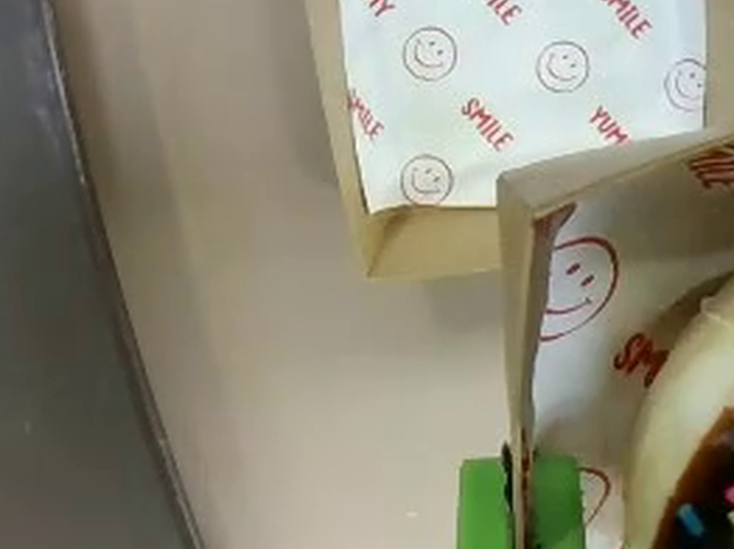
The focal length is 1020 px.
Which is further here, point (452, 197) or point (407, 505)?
point (407, 505)

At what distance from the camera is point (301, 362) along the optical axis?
0.378 m

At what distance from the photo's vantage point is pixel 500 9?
1.075ft

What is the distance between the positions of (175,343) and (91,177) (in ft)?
0.226

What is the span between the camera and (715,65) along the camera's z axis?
12.48 inches

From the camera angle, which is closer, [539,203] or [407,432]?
[539,203]

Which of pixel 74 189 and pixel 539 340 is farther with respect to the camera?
pixel 74 189

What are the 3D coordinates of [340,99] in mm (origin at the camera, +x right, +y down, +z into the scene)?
(-10, -59, 341)

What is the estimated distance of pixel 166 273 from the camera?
0.368m

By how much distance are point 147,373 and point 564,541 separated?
0.279 meters

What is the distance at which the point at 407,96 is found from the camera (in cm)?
34.0

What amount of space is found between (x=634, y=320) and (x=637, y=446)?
0.021 meters

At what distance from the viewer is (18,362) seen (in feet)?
1.240

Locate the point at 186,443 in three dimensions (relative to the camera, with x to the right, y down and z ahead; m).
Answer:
(-0.072, 0.066, 0.392)

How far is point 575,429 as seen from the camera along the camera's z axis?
150 mm

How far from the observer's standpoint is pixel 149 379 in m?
0.383

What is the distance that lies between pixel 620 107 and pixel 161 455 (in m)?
0.215

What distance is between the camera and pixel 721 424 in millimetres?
144

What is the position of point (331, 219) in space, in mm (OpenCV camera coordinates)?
(-13, -19, 358)

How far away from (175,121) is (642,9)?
165 mm

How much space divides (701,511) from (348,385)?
0.239 metres

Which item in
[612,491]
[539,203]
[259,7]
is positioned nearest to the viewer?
[539,203]

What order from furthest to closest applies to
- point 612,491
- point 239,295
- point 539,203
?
point 239,295 → point 612,491 → point 539,203
